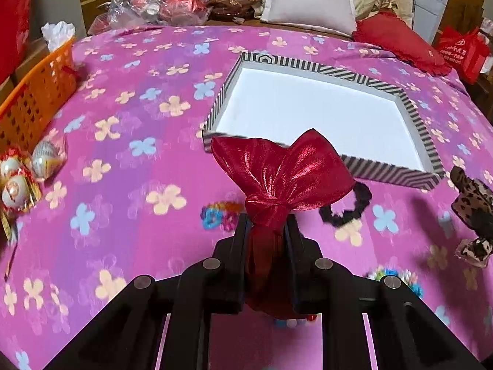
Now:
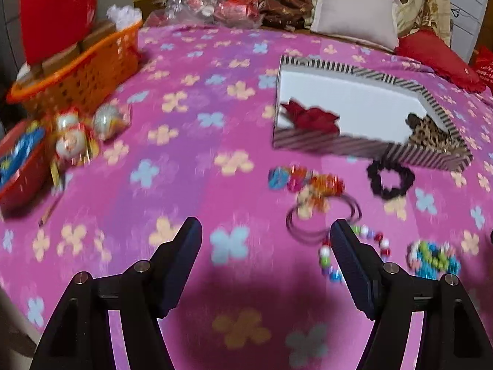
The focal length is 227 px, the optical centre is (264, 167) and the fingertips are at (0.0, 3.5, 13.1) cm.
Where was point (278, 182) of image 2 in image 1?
[212, 221]
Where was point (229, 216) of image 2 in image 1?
[164, 264]
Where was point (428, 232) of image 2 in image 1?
[388, 256]
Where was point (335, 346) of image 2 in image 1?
out of view
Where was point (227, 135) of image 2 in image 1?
[158, 164]
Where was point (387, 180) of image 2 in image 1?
[338, 203]
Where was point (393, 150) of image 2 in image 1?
[346, 164]
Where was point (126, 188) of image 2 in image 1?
[69, 236]
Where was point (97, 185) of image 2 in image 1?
[44, 234]
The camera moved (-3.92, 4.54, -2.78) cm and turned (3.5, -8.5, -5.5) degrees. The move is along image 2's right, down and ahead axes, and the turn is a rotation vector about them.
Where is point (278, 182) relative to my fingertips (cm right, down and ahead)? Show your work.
Match in image 1: (212, 221)
Lens distortion: small
With the camera's turn undone = (212, 221) rotated by (-3.5, 8.5, 5.5) degrees = (240, 231)
Shift in y = 231 - 182 = 49 px
Pixels from centre = 231 - 167 = 64 px
Depth = (focal length * move down - pixels from centre * move ahead) / shift = (227 * 4.54 - 64 * (-2.78)) / 49 = (1030.58 - (-177.92)) / 49 = 1208.5 / 49 = 24.7 cm
Right of the camera = (x - centre x) * depth / focal length = (278 - 264) * 24.7 / 227 = 1.5 cm
Down from the camera = (y - centre y) * depth / focal length = (182 - 167) * 24.7 / 227 = 1.6 cm
From the fingertips = (right, down, depth) - fingertips = (1.5, 1.6, 24.7) - (0.0, 3.5, 13.1) = (1.5, -1.9, 11.6) cm
Between the fingers? no
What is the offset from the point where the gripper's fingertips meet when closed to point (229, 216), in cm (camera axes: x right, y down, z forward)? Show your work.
Match in image 1: (164, 264)
Lens distortion: too large to triangulate
Depth ~ 21.8 cm
Right of the camera ~ -3.5 cm
Down from the camera ~ 4.8 cm
From the fingertips = (right, down, depth) - fingertips = (-3.5, 4.8, 21.8) - (0.0, 3.5, 13.1) = (-3.5, 1.3, 8.7) cm
Between the fingers? no
